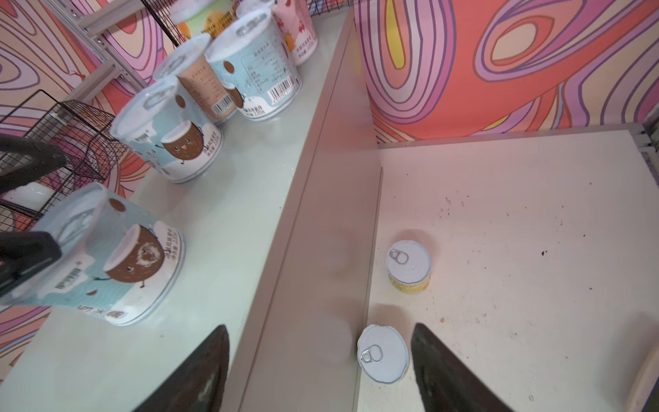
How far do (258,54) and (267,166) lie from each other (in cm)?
9.2

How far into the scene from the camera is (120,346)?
16.0 centimetres

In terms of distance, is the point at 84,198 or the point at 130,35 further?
the point at 130,35

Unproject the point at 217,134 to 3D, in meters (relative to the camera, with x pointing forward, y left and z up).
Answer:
(0.246, 0.105, 0.070)

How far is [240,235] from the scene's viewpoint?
17.1 centimetres

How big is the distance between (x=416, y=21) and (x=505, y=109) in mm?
269

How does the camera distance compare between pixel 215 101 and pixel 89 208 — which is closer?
pixel 89 208

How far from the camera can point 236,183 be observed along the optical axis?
8.06 inches

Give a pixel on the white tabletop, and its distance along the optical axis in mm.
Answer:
[517,214], 432 mm

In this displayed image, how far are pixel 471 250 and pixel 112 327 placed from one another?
0.510 meters

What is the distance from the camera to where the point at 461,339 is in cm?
36.9

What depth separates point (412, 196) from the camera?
0.527 m

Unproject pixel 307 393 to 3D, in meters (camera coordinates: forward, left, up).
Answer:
(0.208, 0.008, -0.159)

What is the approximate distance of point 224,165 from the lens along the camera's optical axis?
0.227 metres

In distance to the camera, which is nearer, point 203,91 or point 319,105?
point 319,105

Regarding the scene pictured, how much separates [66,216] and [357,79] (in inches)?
13.77

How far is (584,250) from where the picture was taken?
0.370 meters

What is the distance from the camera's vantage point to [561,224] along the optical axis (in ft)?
1.308
